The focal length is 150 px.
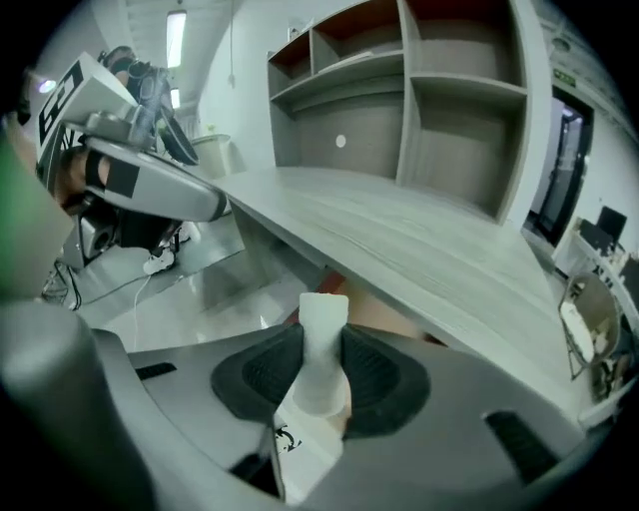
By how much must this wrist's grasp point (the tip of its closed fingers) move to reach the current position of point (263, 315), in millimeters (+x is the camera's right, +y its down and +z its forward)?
(-330, 315, 706)

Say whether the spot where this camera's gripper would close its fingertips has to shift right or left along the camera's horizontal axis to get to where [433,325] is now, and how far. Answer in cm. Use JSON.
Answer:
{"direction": "right", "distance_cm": 7.8}

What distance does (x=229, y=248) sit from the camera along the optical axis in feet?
2.777

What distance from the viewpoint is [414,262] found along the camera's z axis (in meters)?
0.117

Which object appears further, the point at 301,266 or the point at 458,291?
the point at 301,266

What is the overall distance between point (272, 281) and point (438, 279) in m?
1.024

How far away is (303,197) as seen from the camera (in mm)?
260

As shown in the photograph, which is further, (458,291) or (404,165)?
(404,165)

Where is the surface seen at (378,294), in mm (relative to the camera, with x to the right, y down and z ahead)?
(42, 31, 104)

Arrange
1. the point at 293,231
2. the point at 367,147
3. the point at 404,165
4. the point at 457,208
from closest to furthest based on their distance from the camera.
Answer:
the point at 293,231 → the point at 457,208 → the point at 404,165 → the point at 367,147

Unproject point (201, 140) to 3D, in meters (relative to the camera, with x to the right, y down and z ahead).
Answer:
(-0.983, -0.928, 0.868)

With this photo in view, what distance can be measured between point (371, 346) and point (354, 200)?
0.731 feet

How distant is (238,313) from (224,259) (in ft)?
1.091

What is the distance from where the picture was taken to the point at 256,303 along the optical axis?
2.847ft

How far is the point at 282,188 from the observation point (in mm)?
323

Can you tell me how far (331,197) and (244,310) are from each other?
869 mm

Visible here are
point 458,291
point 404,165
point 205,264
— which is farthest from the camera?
point 205,264

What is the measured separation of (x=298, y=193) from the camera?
0.927 ft

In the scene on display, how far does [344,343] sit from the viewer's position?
0.327 ft

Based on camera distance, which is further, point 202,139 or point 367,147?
point 202,139

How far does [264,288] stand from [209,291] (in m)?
0.345

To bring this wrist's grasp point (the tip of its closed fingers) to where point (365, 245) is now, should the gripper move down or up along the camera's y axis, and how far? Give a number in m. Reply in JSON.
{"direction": "up", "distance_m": 0.061}

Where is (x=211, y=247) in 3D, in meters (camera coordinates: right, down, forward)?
(-0.716, -0.039, 0.860)

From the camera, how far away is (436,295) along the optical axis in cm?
8.9

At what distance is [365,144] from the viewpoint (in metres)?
0.445

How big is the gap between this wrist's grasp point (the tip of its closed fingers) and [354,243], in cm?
8.2

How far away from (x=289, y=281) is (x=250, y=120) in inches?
45.39
